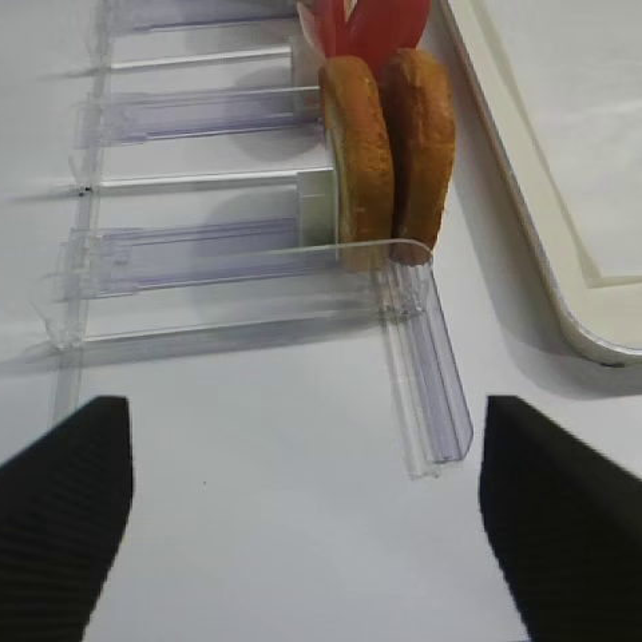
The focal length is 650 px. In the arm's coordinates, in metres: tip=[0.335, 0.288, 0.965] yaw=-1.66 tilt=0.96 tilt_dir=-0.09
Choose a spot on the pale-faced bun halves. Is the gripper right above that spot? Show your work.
Pale-faced bun halves: pixel (425, 150)
Where the gripper would land: (307, 592)
Error right in the picture ≈ 0.049 m
Error up in the picture ≈ 0.146 m
Picture right, in the arm's axes = (cos(yaw), sin(yaw)) = (cos(-1.66), sin(-1.66)) = (-0.089, -0.996)
Picture up, in the arm's axes = (-sin(yaw), cos(yaw)) = (0.996, -0.089)
Move = error right * picture right + error up * picture up = 0.049 * (-0.089, -0.996) + 0.146 * (0.996, -0.089) = (0.141, -0.062) m
Goal = tip + move = (0.335, 0.288) + (0.141, -0.062) = (0.476, 0.226) m
Distance to move = sqrt(0.141^2 + (-0.062)^2) = 0.154 m
Lined up (within 0.02 m)? 0.154 >= 0.02, so no
